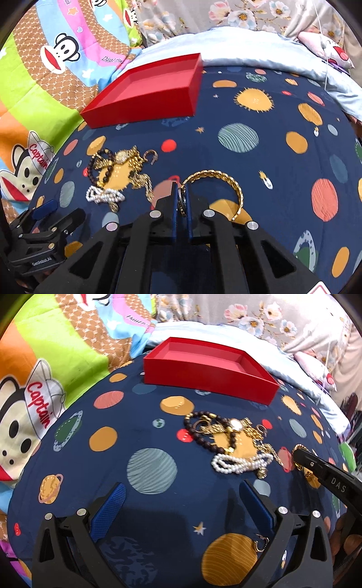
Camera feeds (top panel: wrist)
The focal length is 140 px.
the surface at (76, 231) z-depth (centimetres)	12.1
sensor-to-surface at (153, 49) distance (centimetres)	69.7
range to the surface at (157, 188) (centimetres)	14.2
